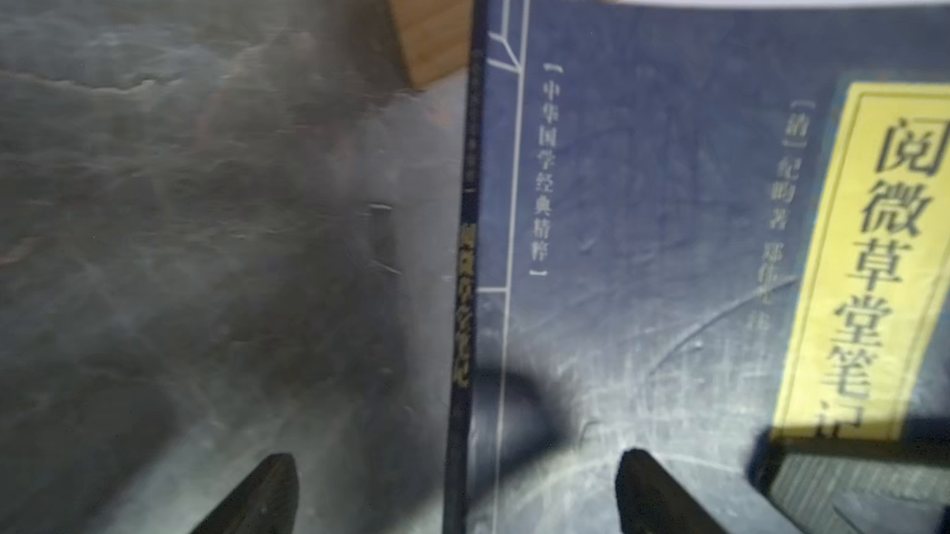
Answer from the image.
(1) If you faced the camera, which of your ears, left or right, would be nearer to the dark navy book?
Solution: left
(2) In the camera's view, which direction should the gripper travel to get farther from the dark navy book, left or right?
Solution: left
